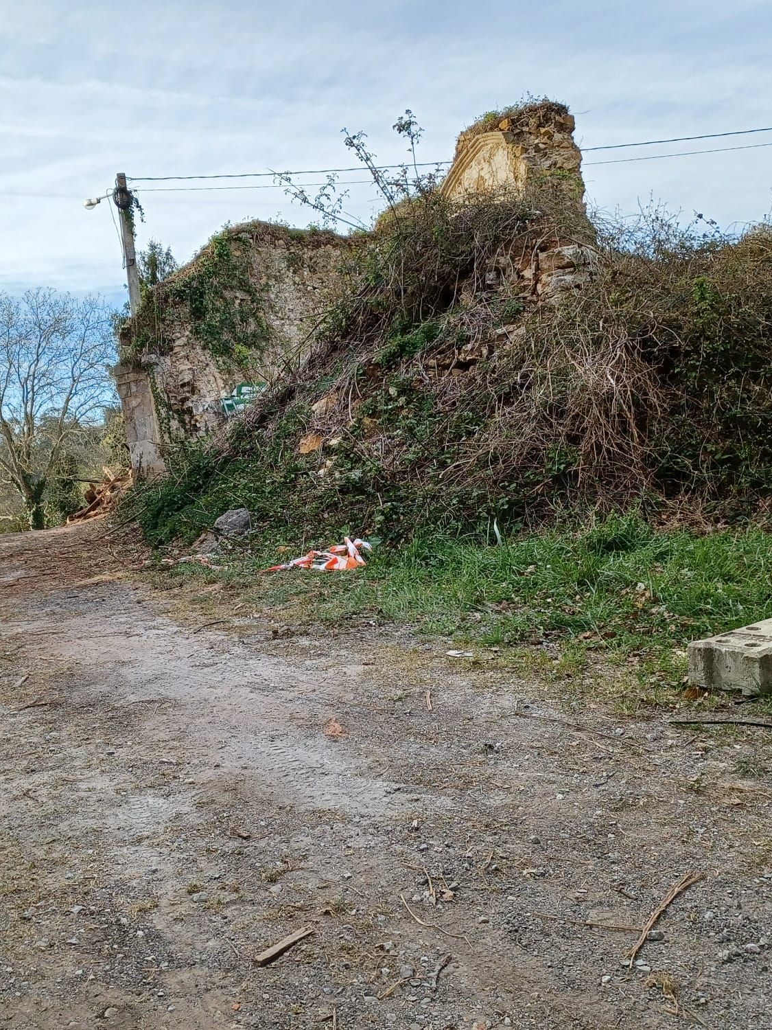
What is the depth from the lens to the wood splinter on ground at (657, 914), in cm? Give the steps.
Edge pixels: (697, 871), (625, 963)
Actual span across the view ≈ 29.4 cm
Span in the image = √((697 − 625)² + (963 − 871)²) = 117 px
Focal length ≈ 800 px
Distance = focal length × actual span / span in the image = 800 × 29.4 / 117 = 201.0 cm
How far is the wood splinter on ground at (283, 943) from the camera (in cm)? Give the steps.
Edge pixels: (254, 964), (312, 927)
Actual span across the view ≈ 16.3 cm
Span in the image = √((312 − 254)² + (964 − 927)²) = 69 px
Distance = focal length × actual span / span in the image = 800 × 16.3 / 69 = 189.0 cm
